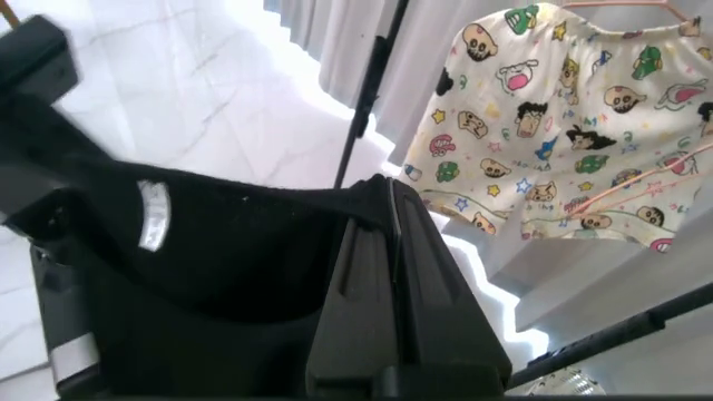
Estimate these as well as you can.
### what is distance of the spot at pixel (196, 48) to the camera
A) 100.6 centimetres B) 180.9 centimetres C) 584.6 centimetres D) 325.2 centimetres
B

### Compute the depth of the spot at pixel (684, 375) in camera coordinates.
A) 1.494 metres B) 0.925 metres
B

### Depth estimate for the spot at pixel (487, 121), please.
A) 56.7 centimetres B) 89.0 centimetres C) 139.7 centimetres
A

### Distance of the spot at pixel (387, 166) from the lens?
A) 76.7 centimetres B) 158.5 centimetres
B

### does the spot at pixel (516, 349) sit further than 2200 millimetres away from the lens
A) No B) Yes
A

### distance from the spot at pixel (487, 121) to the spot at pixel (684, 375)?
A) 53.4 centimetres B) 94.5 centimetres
B

